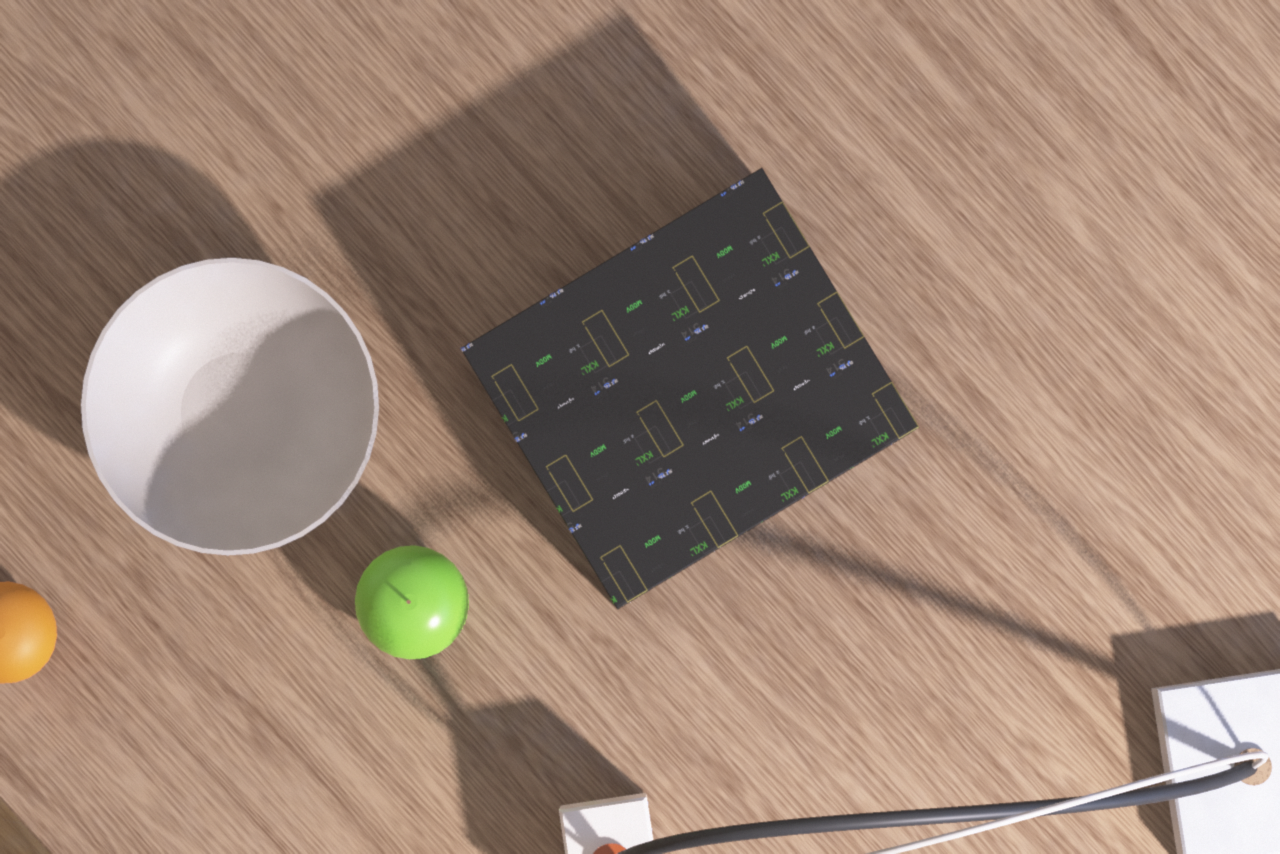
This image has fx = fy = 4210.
**Question:** How far away does the box at <689, 388> sit from the point where this was shot? Roughly is fine.
**Answer:** About 2.7 m

**Question:** How far away does the bowl at <230, 406> sit from the point where this was shot? Roughly is fine.
**Answer:** About 2.8 m

**Question:** How far away does the surface at <581, 811> sit from the point where this was shot? Roughly is fine.
**Answer:** About 2.7 m

**Question:** How far away does the surface at <617, 812> sit from the point where this was shot? Roughly is fine.
**Answer:** About 2.7 m

**Question:** How far away does the surface at <678, 469> sit from the point where this was shot? Roughly is fine.
**Answer:** About 2.7 m

**Question:** How far away does the surface at <698, 64> sit from the point where this was shot? Roughly is fine.
**Answer:** About 2.8 m

